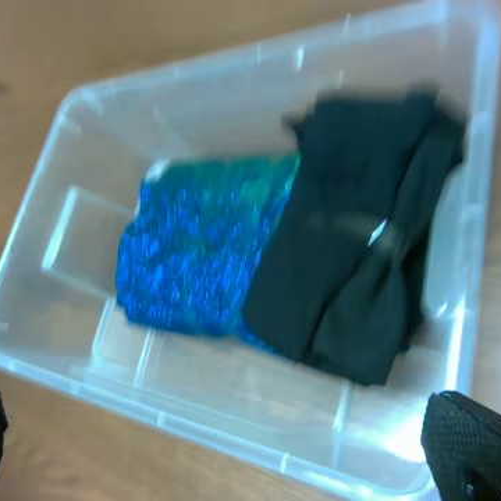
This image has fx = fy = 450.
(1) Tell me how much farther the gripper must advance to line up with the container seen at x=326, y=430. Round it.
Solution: Around 0.18 m.
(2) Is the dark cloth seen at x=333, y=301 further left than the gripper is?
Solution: No.
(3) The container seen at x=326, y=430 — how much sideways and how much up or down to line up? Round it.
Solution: Right 0.08 m and down 0.19 m.
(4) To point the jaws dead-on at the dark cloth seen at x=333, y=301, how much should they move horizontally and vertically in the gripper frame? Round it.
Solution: Right 0.07 m and down 0.07 m.
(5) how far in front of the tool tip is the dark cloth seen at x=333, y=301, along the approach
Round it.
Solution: Around 0.17 m.
